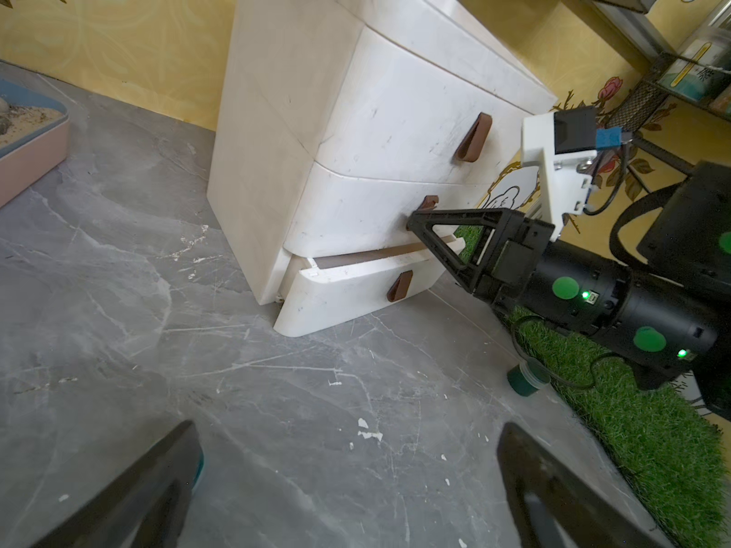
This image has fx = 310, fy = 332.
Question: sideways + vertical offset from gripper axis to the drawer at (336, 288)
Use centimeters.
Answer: 0.6 cm to the left / 5.0 cm down.

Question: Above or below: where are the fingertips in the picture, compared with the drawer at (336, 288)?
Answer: Below.

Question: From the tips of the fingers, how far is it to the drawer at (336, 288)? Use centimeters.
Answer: Approximately 17.8 cm.

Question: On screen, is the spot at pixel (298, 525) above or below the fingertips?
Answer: Below.

